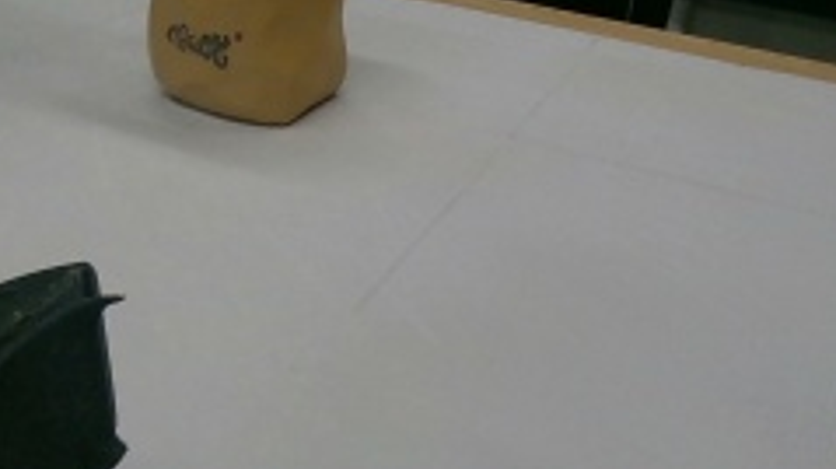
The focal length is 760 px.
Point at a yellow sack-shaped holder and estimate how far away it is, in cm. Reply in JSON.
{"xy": [246, 43], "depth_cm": 29.9}
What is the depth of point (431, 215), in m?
0.27
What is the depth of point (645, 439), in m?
0.19
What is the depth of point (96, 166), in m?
0.29
